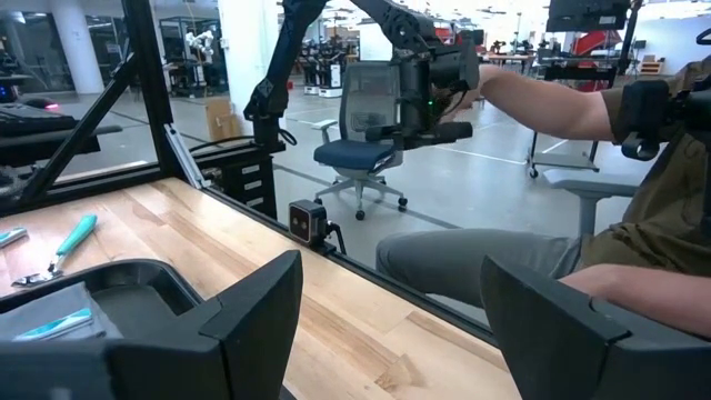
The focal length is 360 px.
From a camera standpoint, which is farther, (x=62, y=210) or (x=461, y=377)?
(x=62, y=210)

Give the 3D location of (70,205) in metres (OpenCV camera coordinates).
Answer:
(-0.490, 0.002, 0.605)

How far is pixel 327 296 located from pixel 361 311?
44 mm

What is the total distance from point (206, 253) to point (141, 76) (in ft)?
1.401

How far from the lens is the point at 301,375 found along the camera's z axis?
0.284m

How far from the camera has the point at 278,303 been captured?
83 mm

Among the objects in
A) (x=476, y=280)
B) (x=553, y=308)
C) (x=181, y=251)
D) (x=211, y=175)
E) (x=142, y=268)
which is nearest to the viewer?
(x=553, y=308)

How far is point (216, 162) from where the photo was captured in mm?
818

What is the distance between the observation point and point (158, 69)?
0.683 m

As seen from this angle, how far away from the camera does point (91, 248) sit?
1.560ft

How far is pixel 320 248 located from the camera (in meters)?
0.467

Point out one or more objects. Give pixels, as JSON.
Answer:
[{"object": "seated person", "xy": [633, 251]}]

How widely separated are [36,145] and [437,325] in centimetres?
104.8

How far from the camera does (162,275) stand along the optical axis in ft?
1.247

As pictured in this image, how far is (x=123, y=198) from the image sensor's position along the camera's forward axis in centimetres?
63.7

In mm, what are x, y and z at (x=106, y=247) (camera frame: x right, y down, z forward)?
(-337, 58, 475)

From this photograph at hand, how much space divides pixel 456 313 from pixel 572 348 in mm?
300

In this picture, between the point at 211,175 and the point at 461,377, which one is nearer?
the point at 461,377
